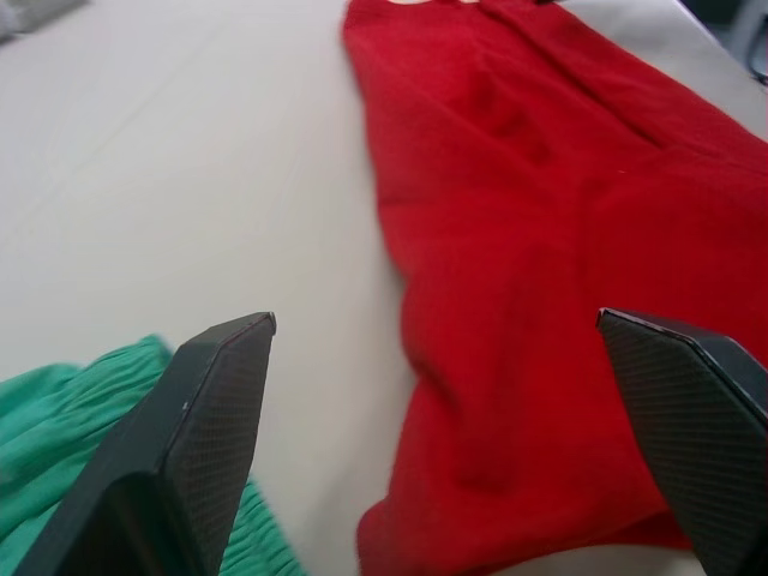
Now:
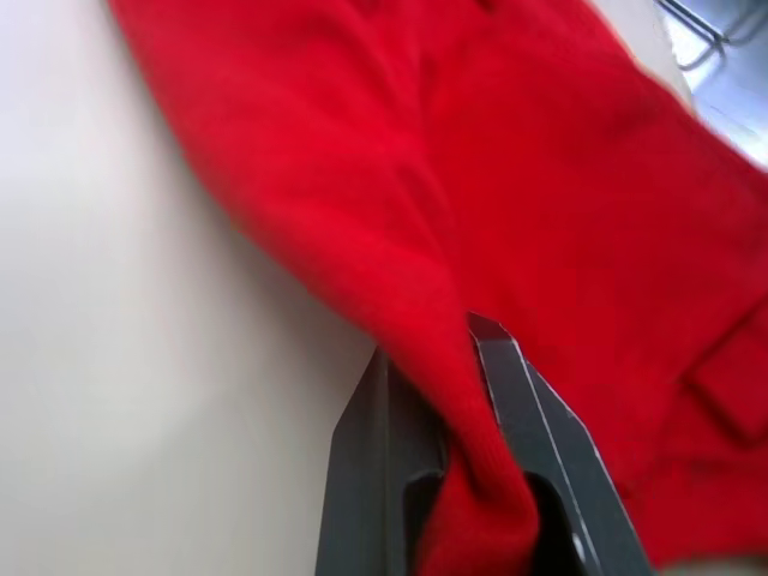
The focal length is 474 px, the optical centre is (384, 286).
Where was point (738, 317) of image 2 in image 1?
out of view
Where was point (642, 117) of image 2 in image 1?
out of view
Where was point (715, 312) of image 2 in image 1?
out of view
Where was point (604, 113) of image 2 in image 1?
out of view
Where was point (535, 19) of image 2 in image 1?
[698, 180]
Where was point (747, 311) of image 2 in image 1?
out of view
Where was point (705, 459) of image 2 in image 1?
out of view
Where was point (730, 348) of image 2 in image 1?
out of view
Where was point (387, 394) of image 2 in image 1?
on the gripper
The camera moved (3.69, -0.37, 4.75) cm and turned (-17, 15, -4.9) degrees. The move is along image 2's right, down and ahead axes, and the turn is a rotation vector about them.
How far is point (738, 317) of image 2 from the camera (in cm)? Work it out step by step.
Match in image 1: out of view, so can't triangulate
Estimated depth ≈ 13.6 cm
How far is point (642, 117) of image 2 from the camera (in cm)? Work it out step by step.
Match in image 1: out of view, so can't triangulate
Estimated depth ≈ 16.4 cm
